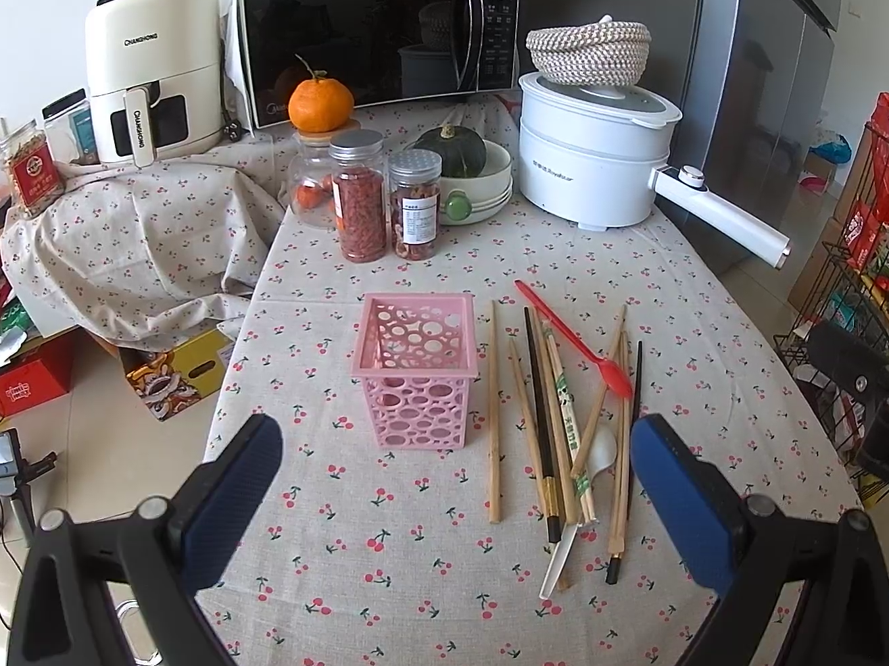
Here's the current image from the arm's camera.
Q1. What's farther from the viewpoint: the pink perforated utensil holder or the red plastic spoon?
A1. The red plastic spoon.

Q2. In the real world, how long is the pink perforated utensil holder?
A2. close to 12 centimetres

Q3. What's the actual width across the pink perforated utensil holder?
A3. Something like 8 centimetres.

